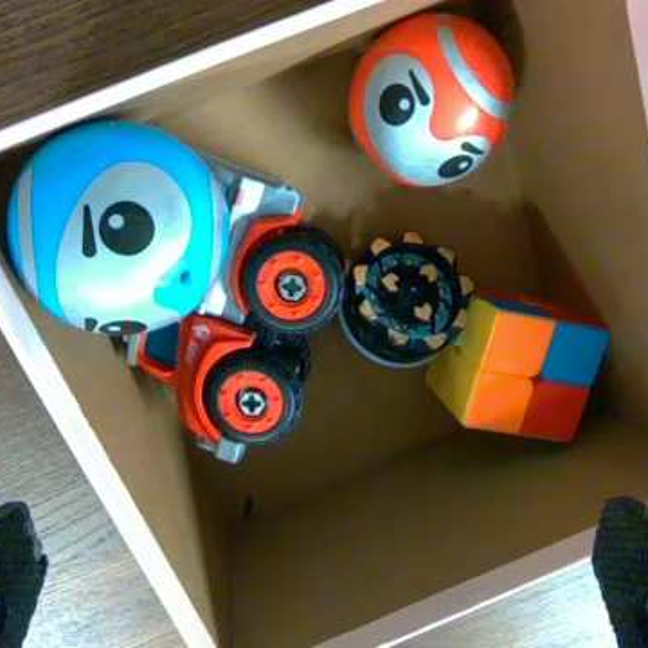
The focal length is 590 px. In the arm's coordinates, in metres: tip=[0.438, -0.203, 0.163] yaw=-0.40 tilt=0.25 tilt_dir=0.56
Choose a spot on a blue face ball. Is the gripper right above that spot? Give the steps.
Blue face ball: at (116, 224)
Going straight down, the gripper lands at: (273, 342)
Error right in the image ≈ -0.042 m
Error up in the image ≈ 0.044 m
Image right, in the arm's axes = (cos(yaw), sin(yaw)) = (cos(-0.40), sin(-0.40)) = (0.921, -0.389)
Image up, in the arm's axes = (-sin(yaw), cos(yaw)) = (0.389, 0.921)
Move = error right * image right + error up * image up = -0.042 * (0.921, -0.389) + 0.044 * (0.389, 0.921) = (-0.022, 0.057) m
Goal = tip + move = (0.438, -0.203) + (-0.022, 0.057) = (0.416, -0.146) m
Length of the move = sqrt((-0.022)^2 + 0.057^2) = 0.061 m
Lined up (within 0.02 m)? 0.061 >= 0.02, so no
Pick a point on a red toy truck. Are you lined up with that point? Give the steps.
Red toy truck: at (252, 342)
Going straight down, the gripper lands at: (273, 342)
Error right in the image ≈ -0.007 m
Error up in the image ≈ -0.001 m
Image right, in the arm's axes = (cos(yaw), sin(yaw)) = (cos(-0.40), sin(-0.40)) = (0.921, -0.389)
Image up, in the arm's axes = (-sin(yaw), cos(yaw)) = (0.389, 0.921)
Move = error right * image right + error up * image up = -0.007 * (0.921, -0.389) + (-0.001) * (0.389, 0.921) = (-0.007, 0.002) m
Goal = tip + move = (0.438, -0.203) + (-0.007, 0.002) = (0.431, -0.201) m
Length of the move = sqrt((-0.007)^2 + 0.002^2) = 0.007 m
Lined up (within 0.02 m)? 0.007 < 0.02, so yes
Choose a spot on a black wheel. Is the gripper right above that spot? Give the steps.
Black wheel: at (407, 299)
Going straight down, the gripper lands at: (273, 342)
Error right in the image ≈ 0.055 m
Error up in the image ≈ 0.009 m
Image right, in the arm's axes = (cos(yaw), sin(yaw)) = (cos(-0.40), sin(-0.40)) = (0.921, -0.389)
Image up, in the arm's axes = (-sin(yaw), cos(yaw)) = (0.389, 0.921)
Move = error right * image right + error up * image up = 0.055 * (0.921, -0.389) + 0.009 * (0.389, 0.921) = (0.054, -0.013) m
Goal = tip + move = (0.438, -0.203) + (0.054, -0.013) = (0.492, -0.216) m
Length of the move = sqrt(0.054^2 + (-0.013)^2) = 0.056 m
Lined up (within 0.02 m)? 0.056 >= 0.02, so no
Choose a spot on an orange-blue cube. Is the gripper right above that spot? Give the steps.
Orange-blue cube: at (521, 368)
Going straight down, the gripper lands at: (273, 342)
Error right in the image ≈ 0.098 m
Error up in the image ≈ -0.016 m
Image right, in the arm's axes = (cos(yaw), sin(yaw)) = (cos(-0.40), sin(-0.40)) = (0.921, -0.389)
Image up, in the arm's axes = (-sin(yaw), cos(yaw)) = (0.389, 0.921)
Move = error right * image right + error up * image up = 0.098 * (0.921, -0.389) + (-0.016) * (0.389, 0.921) = (0.084, -0.053) m
Goal = tip + move = (0.438, -0.203) + (0.084, -0.053) = (0.522, -0.256) m
Length of the move = sqrt(0.084^2 + (-0.053)^2) = 0.099 m
Lined up (within 0.02 m)? 0.099 >= 0.02, so no
